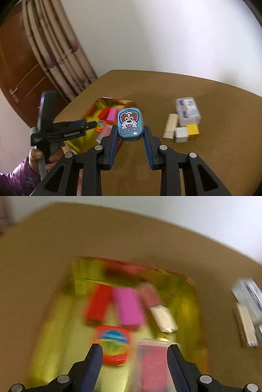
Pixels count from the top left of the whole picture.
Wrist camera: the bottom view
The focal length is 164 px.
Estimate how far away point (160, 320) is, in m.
0.222
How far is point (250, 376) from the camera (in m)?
0.217
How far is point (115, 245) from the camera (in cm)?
34.6
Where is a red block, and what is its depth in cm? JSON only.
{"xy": [98, 306], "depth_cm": 22.8}
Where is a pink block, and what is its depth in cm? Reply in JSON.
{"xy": [129, 310], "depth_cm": 22.9}
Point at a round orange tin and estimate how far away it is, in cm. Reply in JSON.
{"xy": [113, 344], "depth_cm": 18.9}
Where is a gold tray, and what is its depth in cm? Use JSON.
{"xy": [52, 332], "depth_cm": 20.3}
